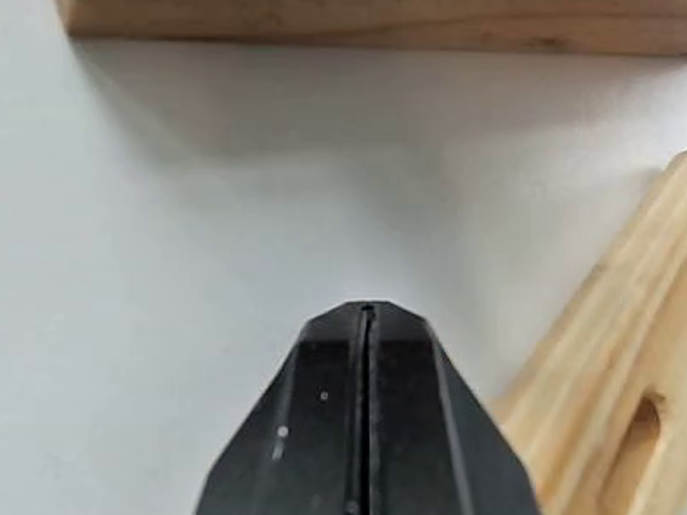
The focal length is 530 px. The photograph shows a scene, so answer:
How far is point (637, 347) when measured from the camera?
4.36 inches

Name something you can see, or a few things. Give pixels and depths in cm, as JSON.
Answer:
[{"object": "loose leg", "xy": [623, 432], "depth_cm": 10.4}]

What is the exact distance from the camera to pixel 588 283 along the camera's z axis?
0.414 ft

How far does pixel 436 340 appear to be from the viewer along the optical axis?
0.083 meters

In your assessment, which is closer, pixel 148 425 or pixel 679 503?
pixel 148 425

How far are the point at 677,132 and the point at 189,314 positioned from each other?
0.183 meters

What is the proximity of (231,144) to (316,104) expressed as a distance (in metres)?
0.020

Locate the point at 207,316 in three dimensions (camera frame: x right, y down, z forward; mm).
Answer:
(-22, 10, 87)

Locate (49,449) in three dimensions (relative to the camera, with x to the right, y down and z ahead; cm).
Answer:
(-4.0, 2.7, 7.5)

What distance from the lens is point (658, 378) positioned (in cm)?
11.2

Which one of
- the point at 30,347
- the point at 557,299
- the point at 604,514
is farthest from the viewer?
the point at 557,299

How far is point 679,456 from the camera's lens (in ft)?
0.361

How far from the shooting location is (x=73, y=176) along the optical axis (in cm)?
8.4

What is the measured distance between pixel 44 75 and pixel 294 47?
43mm

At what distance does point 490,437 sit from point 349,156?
2.49 inches

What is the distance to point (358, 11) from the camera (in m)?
0.101

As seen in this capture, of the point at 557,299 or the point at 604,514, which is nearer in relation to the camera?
the point at 604,514

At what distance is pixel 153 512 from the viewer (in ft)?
0.255
